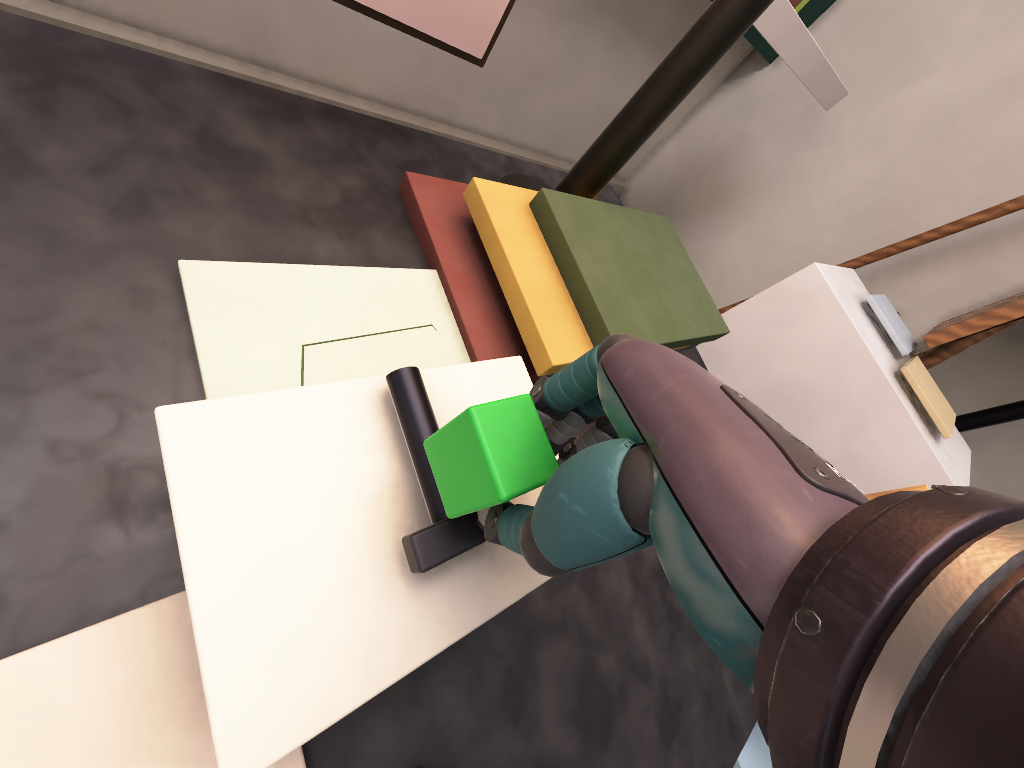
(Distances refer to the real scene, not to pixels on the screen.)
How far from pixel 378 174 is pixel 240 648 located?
449 mm

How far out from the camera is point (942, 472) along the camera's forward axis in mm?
959

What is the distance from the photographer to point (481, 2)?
1.235ft

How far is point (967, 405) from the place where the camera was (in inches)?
64.03

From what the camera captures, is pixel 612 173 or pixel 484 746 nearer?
pixel 484 746

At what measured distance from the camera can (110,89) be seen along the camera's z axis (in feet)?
1.03

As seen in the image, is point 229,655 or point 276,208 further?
point 276,208

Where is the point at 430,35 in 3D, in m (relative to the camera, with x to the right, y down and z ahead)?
(-0.081, -0.346, 0.387)

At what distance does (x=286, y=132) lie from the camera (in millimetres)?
393

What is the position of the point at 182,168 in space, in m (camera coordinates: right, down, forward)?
(-0.271, -0.177, 0.321)

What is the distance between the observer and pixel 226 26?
1174mm

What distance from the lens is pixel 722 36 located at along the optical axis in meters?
0.36

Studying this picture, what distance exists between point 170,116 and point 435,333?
28.6 centimetres

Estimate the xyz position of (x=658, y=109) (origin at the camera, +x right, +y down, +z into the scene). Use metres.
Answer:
(0.156, -0.293, 0.416)

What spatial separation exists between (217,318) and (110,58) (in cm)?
26.0

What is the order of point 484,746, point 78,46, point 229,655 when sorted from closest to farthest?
point 229,655 < point 484,746 < point 78,46

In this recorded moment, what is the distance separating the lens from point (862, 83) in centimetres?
171.7

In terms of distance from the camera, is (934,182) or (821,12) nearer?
(934,182)

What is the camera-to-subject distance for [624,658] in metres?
0.37

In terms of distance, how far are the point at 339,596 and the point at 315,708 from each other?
3.7 cm

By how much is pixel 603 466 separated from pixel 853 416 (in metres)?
1.34

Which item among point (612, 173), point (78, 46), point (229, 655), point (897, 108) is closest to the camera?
point (229, 655)

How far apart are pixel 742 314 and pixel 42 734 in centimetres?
147.6
